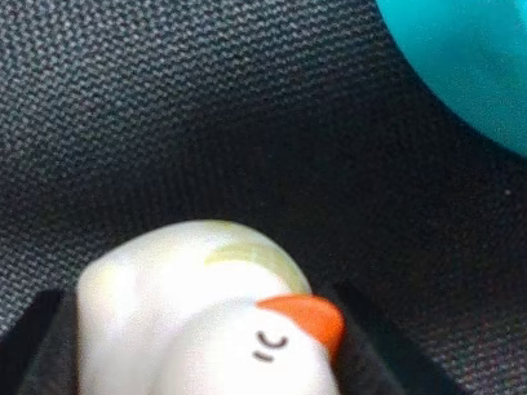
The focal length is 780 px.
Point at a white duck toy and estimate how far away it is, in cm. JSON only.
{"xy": [198, 369], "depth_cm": 9.7}
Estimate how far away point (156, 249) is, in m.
0.11
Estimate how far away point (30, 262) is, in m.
0.14
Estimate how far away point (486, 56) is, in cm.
9.9
